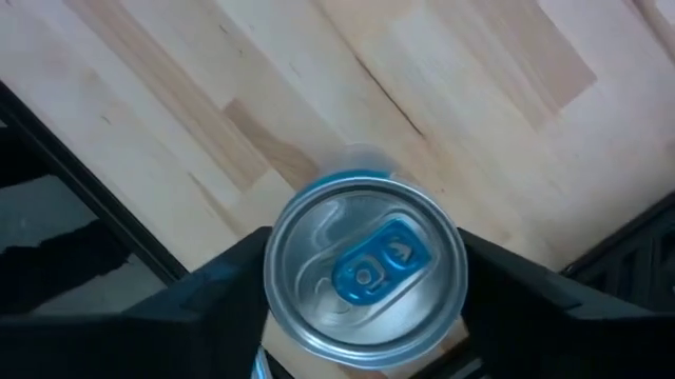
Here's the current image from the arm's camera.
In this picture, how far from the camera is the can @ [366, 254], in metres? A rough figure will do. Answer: 0.09 m
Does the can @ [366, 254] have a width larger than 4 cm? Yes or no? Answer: yes
